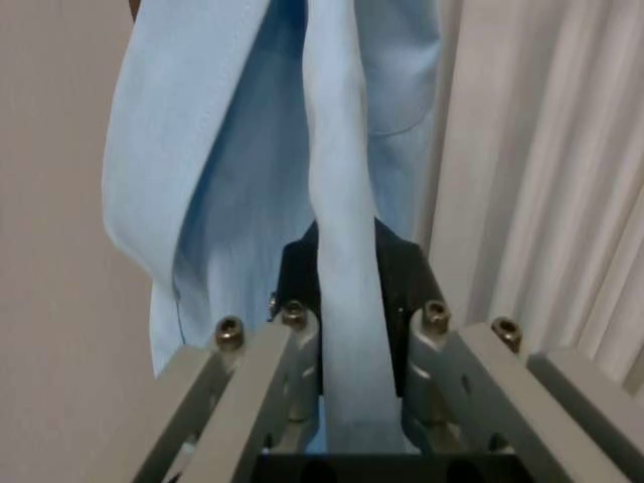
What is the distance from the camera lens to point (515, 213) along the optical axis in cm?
38.9

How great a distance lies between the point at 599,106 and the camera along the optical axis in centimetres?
31.7

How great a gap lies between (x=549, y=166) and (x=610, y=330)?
0.159 meters

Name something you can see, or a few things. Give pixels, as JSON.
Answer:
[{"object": "shirt", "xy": [342, 181]}]

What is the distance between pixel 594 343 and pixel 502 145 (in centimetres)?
20.6

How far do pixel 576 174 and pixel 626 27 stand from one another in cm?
10.4

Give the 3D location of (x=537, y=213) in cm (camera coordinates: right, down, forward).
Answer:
(25.2, -2.6, 37.4)

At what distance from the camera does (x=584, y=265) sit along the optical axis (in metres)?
0.362

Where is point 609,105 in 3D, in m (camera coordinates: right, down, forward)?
(0.280, -0.100, 0.313)

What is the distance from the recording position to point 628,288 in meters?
0.347

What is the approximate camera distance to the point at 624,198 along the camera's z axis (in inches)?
12.86

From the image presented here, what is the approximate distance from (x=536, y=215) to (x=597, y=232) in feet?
0.186

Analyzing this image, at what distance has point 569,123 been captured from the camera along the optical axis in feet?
1.095

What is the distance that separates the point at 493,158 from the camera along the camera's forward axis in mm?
387

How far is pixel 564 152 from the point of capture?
1.126ft
